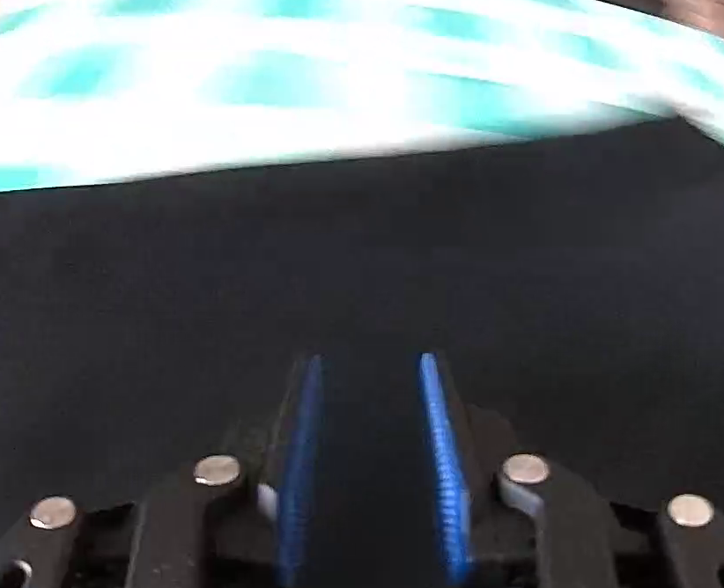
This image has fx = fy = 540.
> What's the camera's distance to the surface at (509,416)? Give it in millimeters. Answer in a sentence.
Its depth is about 149 millimeters.
> What's the camera's distance to the surface at (74,325)? Give it in millimeters. Answer in a sentence.
Its depth is about 149 millimeters.
> What's the camera's distance to the surface at (232,528)? Give it in millimeters. Answer in a sentence.
Its depth is about 71 millimeters.
> What's the camera's distance to the surface at (569,420)? Give it in millimeters. Answer in a sentence.
Its depth is about 149 millimeters.
